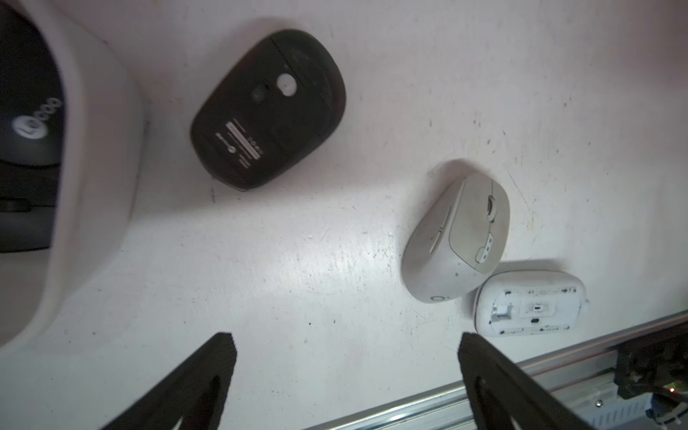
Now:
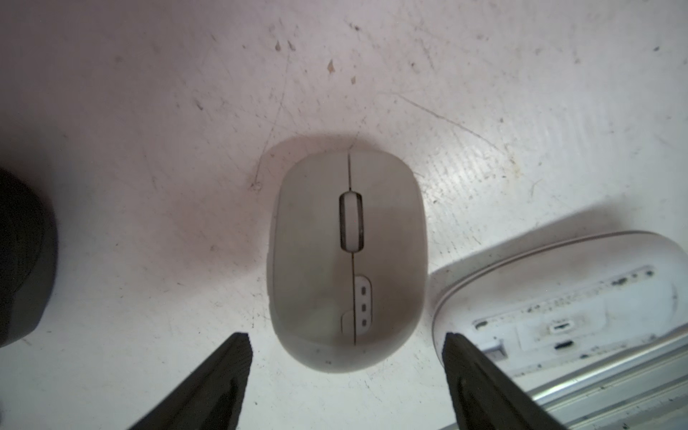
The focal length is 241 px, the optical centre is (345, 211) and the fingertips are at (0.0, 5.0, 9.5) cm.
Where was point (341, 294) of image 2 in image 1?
[482, 237]
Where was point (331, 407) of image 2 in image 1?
[380, 343]
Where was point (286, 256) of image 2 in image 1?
[462, 210]
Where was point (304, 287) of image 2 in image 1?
[467, 228]
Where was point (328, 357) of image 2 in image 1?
[459, 270]
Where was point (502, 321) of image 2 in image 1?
[517, 294]
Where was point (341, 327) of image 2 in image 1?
[476, 254]
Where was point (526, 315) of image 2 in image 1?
[527, 294]
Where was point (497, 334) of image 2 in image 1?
[512, 302]
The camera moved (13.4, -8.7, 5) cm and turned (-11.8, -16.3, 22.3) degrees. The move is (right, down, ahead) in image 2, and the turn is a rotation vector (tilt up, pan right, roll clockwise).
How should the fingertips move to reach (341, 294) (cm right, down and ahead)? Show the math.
Match in image 1: (482, 237)
Lens distortion: small
Without the rotation = (482, 237) rotated by (11.8, 16.3, -22.3) degrees = (586, 103)
Parallax in x = 586 - 341 = 245 px
Pixels from centre = 586 - 345 = 241 px
Depth = (focal length * move right - pixels from centre * move ahead) / parallax = (241 * 13.4 - 241 * 5) / 245 = (3229.4 - 1205) / 245 = 2024.4 / 245 = 8.3 cm
Right of the camera ≈ -0.2 cm
Down from the camera ≈ 2.7 cm
Offset = (right, down, depth) - fingertips = (-0.2, 2.7, 8.3) - (0.0, 5.0, 9.5) = (-0.2, -2.3, -1.2) cm
Would closing now pinch that exact spot? no
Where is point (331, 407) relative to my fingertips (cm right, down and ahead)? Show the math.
Match in image 1: (380, 343)
Lens distortion: small
Without the rotation = (380, 343) rotated by (11.8, 16.3, -22.3) degrees = (489, 259)
Parallax in x = 489 - 331 = 158 px
Pixels from centre = 489 - 345 = 144 px
Depth = (focal length * move right - pixels from centre * move ahead) / parallax = (241 * 13.4 - 144 * 5) / 158 = (3229.4 - 720) / 158 = 2509.4 / 158 = 15.9 cm
Right of the camera ≈ -0.9 cm
Down from the camera ≈ 12.1 cm
Offset = (right, down, depth) - fingertips = (-0.9, 12.1, 15.9) - (0.0, 5.0, 9.5) = (-0.9, 7.1, 6.4) cm
Would closing now pinch that exact spot? no
